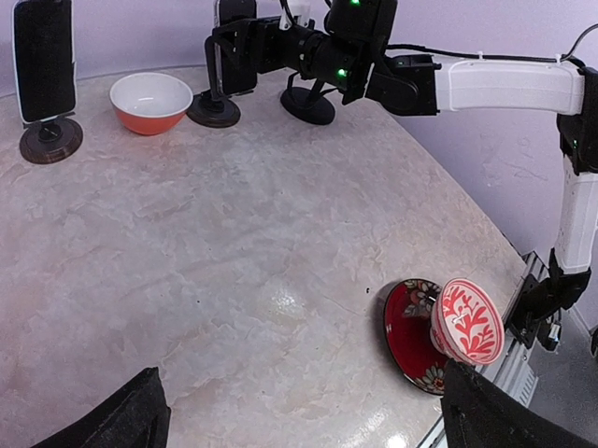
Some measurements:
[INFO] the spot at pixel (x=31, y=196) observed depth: 0.29 m
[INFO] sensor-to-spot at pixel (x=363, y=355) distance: 0.34 m
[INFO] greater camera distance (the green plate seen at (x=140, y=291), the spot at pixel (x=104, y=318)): not found
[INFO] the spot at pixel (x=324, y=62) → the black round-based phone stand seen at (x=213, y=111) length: 0.23 m
